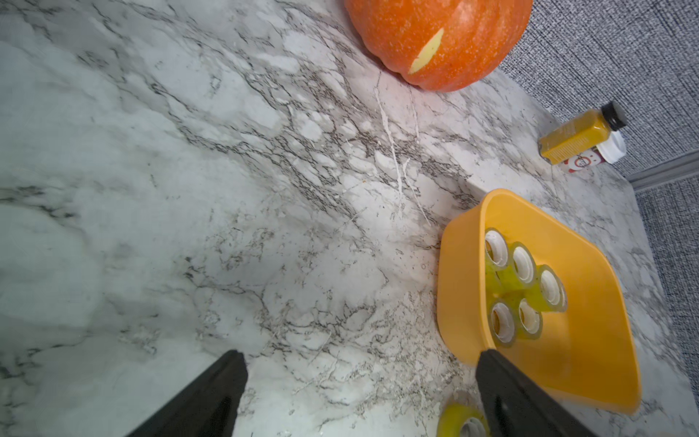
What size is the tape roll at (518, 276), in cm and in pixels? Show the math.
True span ≈ 3.9 cm
Edge pixels: (508, 251), (525, 288)
Apparent span = √((525 − 508)² + (288 − 251)²) = 41 px
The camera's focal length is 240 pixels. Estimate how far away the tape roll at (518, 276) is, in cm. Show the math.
Depth = focal length × true span / apparent span = 240 × 3.9 / 41 = 22.8 cm
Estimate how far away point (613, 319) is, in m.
0.278
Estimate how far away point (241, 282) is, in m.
0.168
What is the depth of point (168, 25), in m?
0.194
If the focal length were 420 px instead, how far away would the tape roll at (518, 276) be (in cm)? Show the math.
Depth = focal length × true span / apparent span = 420 × 3.9 / 41 = 40.0 cm
